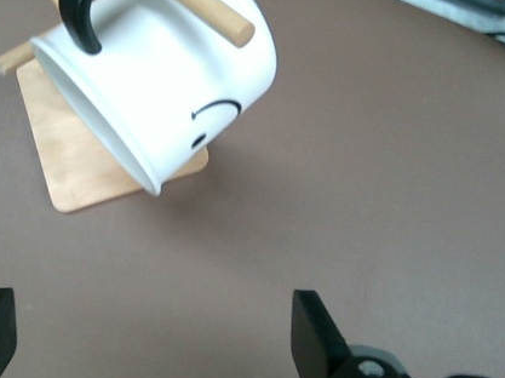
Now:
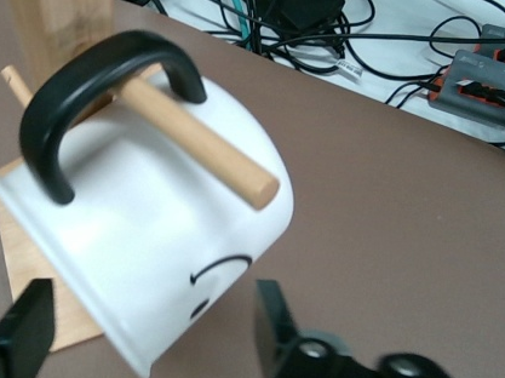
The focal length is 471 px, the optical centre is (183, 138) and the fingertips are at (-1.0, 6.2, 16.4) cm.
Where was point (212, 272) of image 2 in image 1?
[208, 111]
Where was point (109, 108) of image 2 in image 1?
out of view
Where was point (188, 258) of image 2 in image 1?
[189, 98]
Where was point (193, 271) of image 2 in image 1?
[193, 110]
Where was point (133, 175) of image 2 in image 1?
[147, 32]
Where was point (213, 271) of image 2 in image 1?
[209, 111]
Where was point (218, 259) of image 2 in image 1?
[213, 101]
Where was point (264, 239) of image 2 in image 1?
[252, 90]
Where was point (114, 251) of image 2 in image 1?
[133, 90]
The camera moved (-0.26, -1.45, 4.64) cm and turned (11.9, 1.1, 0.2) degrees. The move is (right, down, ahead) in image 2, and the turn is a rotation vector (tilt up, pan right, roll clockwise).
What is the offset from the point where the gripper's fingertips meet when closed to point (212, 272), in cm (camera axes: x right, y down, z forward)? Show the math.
Same point in image 1: (208, 111)
Lens distortion: small
Without the rotation = (208, 111) rotated by (-11.9, -1.1, -0.2) degrees = (199, 209)
Shift in y = 209 − 272 = -63 px
Pixels from centre = 209 − 138 = 71 px
Depth = (focal length × move down − pixels from centre × move ahead) / shift = (471 × (-1.45) − 71 × 4.64) / (-63) = (-682.95 − 329.44) / (-63) = -1012.39 / (-63) = 16.1 cm
Right of the camera = (x − centre x) × depth / focal length = (212 − 183) × 16.1 / 471 = 1.0 cm
Down from the camera = (y − centre y) × depth / focal length = (272 − 138) × 16.1 / 471 = 4.6 cm
Offset = (right, down, depth) − fingertips = (1.0, 4.6, 16.1) − (-1.0, 6.2, 16.4) = (2.0, -1.6, -0.3) cm
Between the fingers? maybe
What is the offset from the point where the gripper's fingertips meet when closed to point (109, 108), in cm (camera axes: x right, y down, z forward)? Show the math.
Same point in image 1: out of view, so can't triangulate
Estimated depth ≈ 17.6 cm
Right of the camera = (x − centre x) × depth / focal length = (109 − 183) × 17.6 / 471 = -2.8 cm
Down from the camera = (y − centre y) × depth / focal length = (108 − 138) × 17.6 / 471 = -1.1 cm
Offset = (right, down, depth) − fingertips = (-2.8, -1.1, 17.6) − (-1.0, 6.2, 16.4) = (-1.8, -7.3, 1.2) cm
Between the fingers? no
